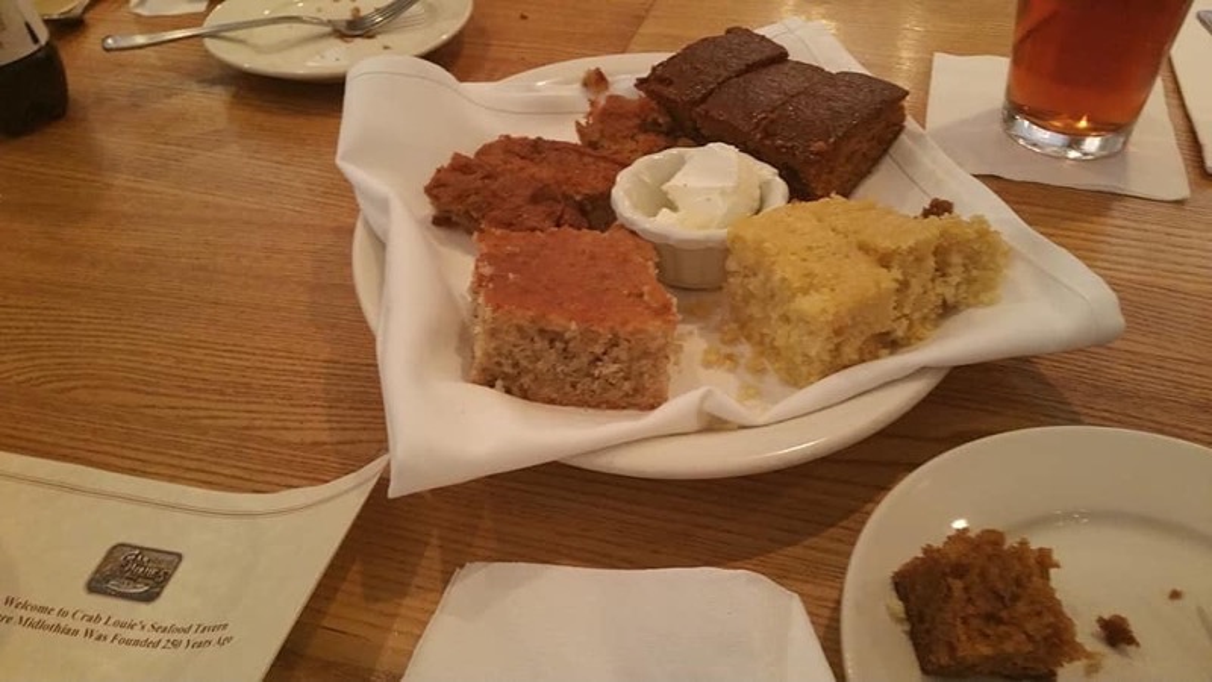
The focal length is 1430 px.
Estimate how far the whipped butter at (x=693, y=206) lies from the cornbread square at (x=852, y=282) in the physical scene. Around 0.091 metres.
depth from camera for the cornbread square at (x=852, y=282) Around 0.512 metres.
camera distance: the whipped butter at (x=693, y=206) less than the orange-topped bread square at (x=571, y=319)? No.
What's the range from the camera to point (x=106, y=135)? Around 0.719 metres.
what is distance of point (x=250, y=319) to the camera Around 0.588 metres.
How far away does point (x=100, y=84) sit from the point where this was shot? Around 0.765 metres.
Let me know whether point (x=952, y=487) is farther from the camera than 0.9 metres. No.
